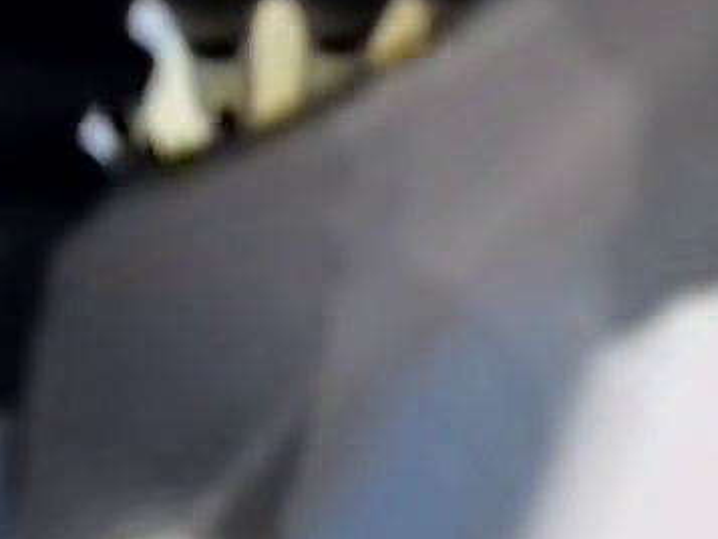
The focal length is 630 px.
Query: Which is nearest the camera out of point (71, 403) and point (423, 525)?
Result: point (71, 403)
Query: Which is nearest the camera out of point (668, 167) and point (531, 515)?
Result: point (531, 515)
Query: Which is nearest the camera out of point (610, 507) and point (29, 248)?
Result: point (29, 248)
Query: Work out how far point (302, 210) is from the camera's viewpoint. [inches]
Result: 3.9 in
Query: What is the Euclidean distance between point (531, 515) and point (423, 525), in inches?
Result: 0.7 in
